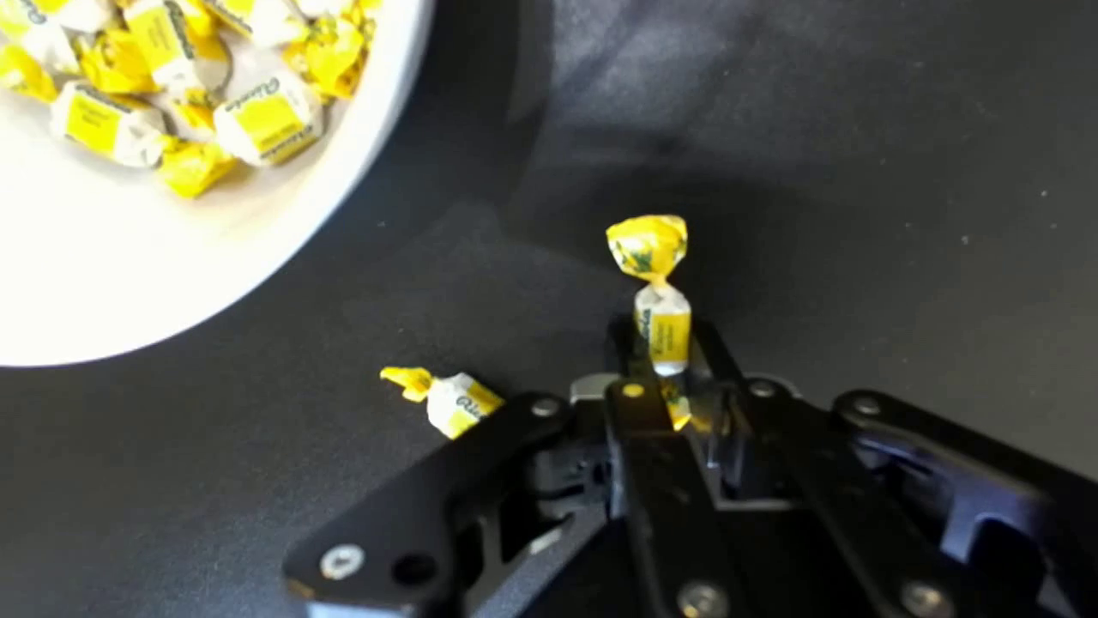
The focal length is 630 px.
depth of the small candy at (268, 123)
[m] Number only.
0.147
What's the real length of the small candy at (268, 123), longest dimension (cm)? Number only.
2.5
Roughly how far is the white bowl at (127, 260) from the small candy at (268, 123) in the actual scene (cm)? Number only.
4.6
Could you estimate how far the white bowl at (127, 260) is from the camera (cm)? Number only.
14.7
